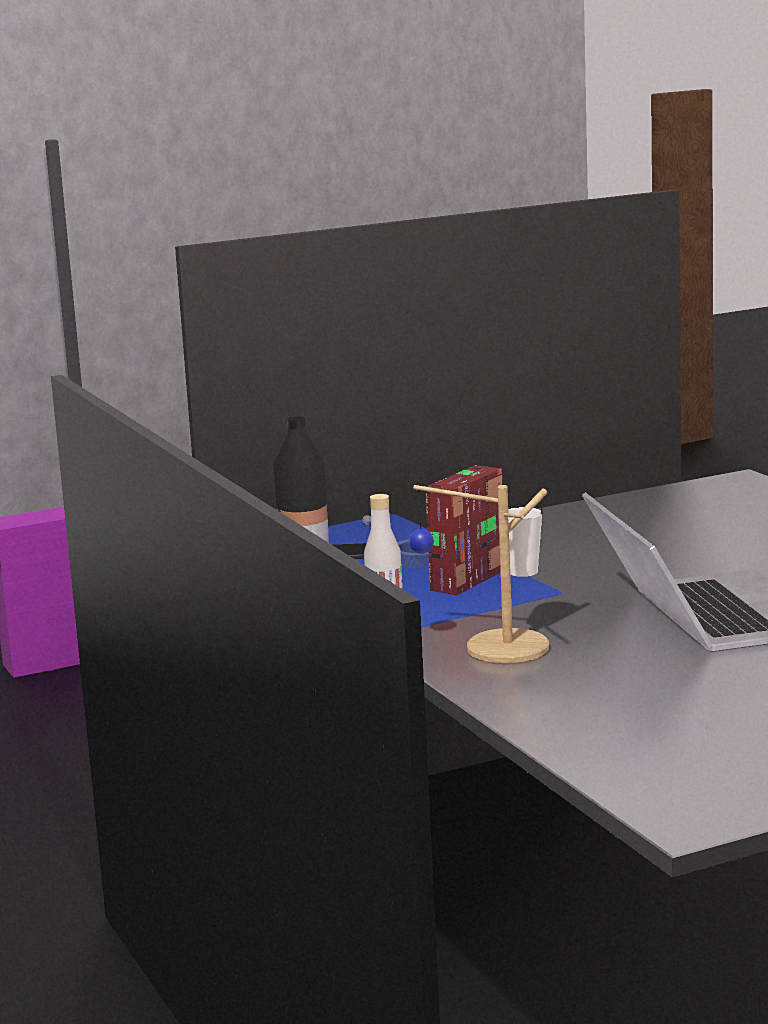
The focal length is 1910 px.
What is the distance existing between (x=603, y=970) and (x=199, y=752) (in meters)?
0.921

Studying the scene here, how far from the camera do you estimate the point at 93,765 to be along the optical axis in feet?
11.476

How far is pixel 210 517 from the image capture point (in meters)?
2.634

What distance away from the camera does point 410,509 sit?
3.980 metres

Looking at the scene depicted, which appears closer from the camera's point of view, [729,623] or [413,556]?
[729,623]

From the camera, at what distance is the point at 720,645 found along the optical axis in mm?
2984

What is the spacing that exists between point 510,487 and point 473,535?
2.503 ft

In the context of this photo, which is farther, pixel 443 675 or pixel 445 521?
pixel 445 521

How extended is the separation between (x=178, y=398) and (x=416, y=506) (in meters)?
2.492

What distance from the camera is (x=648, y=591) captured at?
10.471 feet

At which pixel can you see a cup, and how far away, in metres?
(525, 543), 3.033 metres

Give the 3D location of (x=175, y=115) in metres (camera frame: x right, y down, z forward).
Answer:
(-0.671, -1.276, 6.145)

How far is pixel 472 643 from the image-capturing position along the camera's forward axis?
3.035m

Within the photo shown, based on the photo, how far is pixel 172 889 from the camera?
313.7 cm

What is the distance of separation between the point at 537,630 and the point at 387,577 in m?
0.261

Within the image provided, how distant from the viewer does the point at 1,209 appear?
562.1 cm

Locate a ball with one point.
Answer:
(421,541)

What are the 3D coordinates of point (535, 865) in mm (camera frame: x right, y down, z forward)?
(296, 690, 3727)

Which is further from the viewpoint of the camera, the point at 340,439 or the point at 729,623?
the point at 340,439
